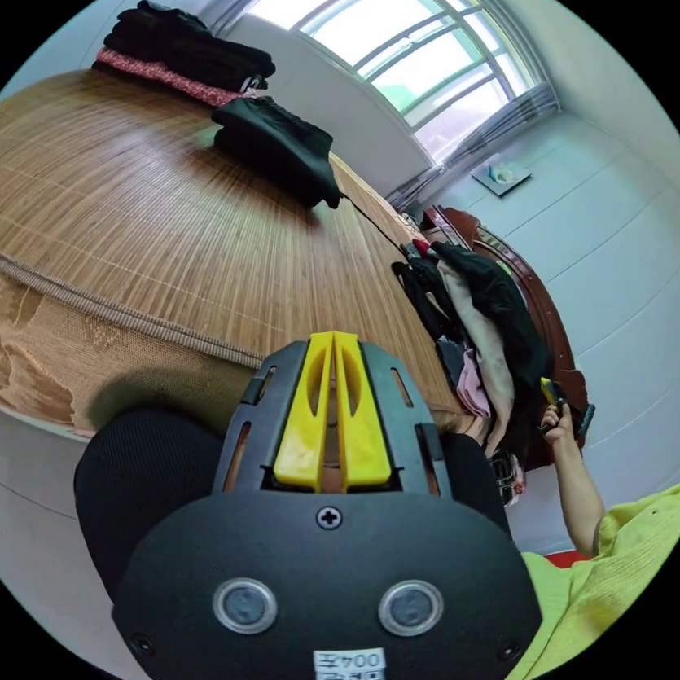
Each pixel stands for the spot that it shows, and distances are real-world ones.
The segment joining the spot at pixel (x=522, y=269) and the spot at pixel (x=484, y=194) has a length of 6 feet.
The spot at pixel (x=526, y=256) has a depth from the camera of 7 feet.
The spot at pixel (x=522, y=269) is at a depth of 7 feet.
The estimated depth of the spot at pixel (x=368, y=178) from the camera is 11 feet.
